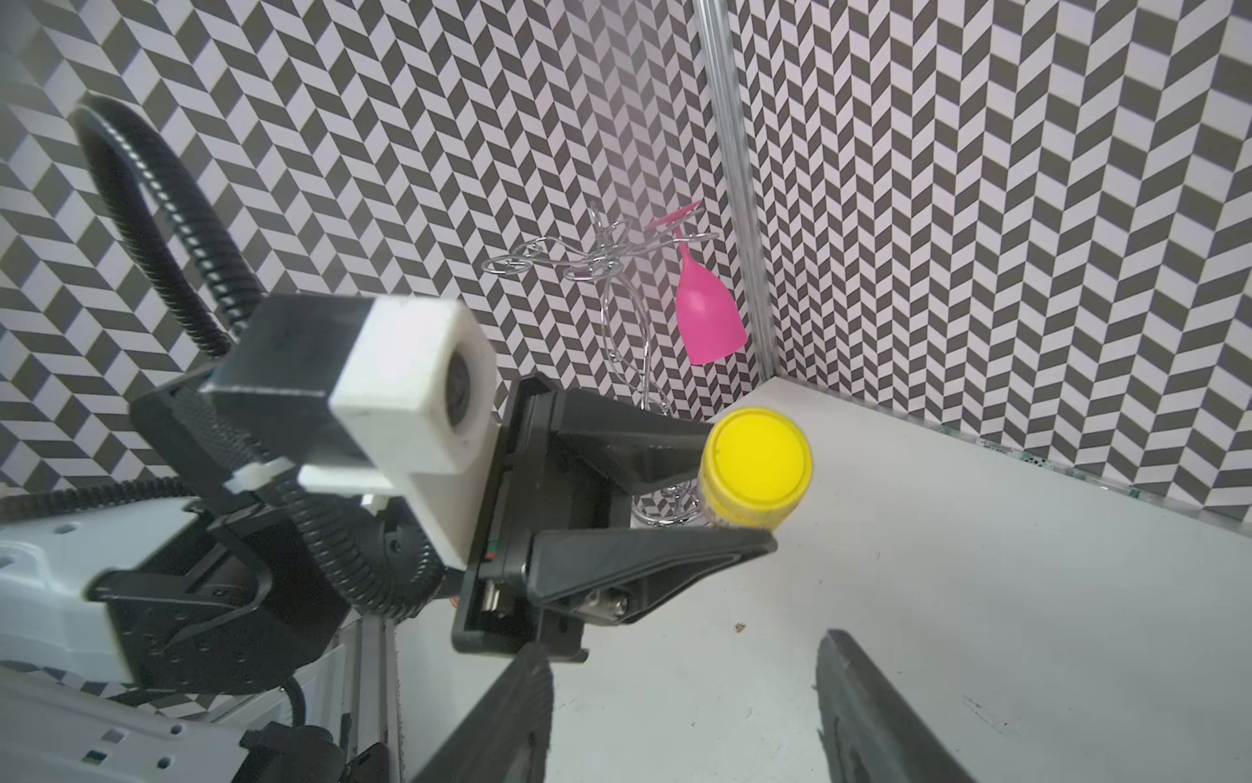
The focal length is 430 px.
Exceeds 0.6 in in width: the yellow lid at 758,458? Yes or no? Yes.
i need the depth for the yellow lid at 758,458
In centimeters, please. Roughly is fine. Around 13 cm.
